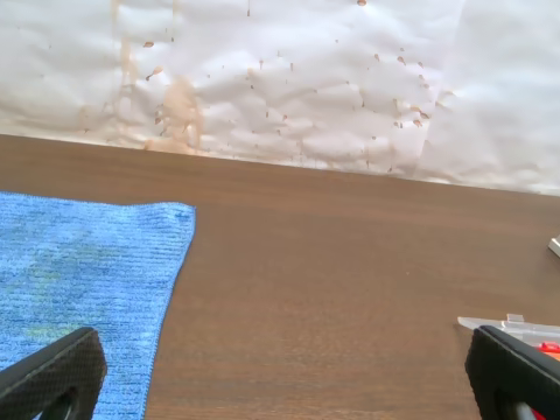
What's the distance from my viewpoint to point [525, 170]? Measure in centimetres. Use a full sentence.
In this image, the depth of point [525, 170] is roughly 64.8 cm.
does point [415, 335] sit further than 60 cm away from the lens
no
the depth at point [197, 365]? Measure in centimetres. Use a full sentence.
Along the camera's viewing axis, point [197, 365] is 28.0 cm out.
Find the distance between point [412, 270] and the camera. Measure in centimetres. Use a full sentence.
Point [412, 270] lies at roughly 42.1 cm from the camera.
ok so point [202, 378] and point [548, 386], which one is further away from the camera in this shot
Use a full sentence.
Depth comparison of point [202, 378] and point [548, 386]: the farther is point [202, 378].
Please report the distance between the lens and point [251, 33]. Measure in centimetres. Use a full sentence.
The depth at point [251, 33] is 53.9 cm.
